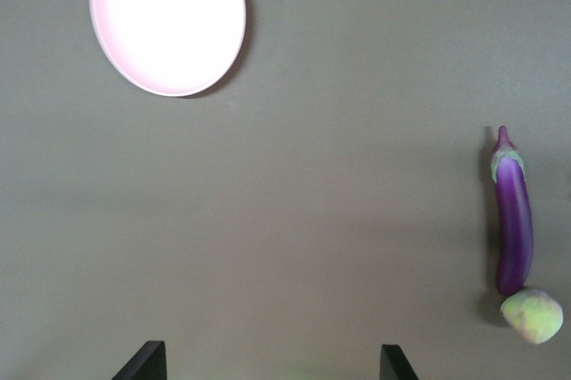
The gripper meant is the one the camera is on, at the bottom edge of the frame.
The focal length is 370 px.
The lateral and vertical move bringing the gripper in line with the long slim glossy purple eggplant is 0.301 m to the right and 0.052 m up.
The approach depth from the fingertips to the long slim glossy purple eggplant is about 0.326 m.
